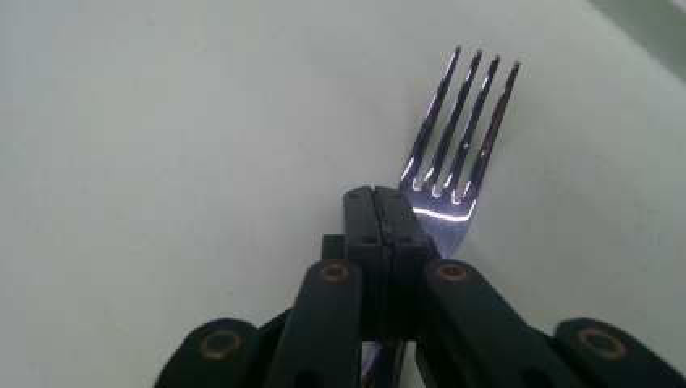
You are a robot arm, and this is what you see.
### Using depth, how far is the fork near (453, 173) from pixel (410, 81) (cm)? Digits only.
3.6

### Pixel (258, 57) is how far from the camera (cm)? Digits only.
12.9

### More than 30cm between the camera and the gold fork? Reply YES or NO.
No gold fork in view.

